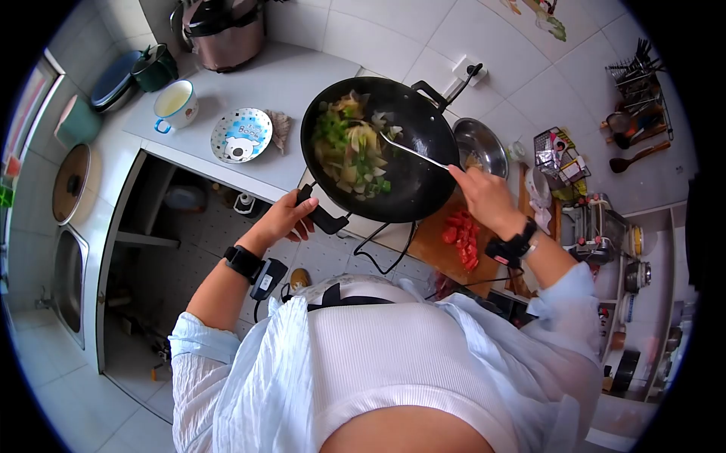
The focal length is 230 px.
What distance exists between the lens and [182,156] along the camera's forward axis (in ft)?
1.787

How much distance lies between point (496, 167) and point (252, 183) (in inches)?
32.02

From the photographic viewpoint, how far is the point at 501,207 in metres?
0.295

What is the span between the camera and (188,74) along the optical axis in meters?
0.629

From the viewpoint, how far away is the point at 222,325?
0.926 ft

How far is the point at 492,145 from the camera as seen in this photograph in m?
0.681

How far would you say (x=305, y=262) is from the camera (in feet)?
4.249

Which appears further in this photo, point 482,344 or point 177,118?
point 177,118

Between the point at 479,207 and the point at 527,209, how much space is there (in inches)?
26.32

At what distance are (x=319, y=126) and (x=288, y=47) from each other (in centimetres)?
52.9

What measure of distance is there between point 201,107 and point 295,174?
1.541ft

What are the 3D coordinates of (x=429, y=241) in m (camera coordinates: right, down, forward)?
(0.234, 0.026, 0.655)

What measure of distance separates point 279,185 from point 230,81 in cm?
48.6

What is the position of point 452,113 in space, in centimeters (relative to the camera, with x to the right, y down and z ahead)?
(38.8, -45.1, 73.2)

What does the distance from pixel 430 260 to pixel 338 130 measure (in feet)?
1.411

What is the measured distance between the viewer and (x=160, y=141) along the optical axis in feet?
1.738

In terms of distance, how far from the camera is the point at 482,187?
0.297 meters

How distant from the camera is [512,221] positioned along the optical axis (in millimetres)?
286

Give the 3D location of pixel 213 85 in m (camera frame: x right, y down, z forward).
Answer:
(-0.509, -0.548, 0.623)

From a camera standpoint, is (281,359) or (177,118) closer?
(281,359)
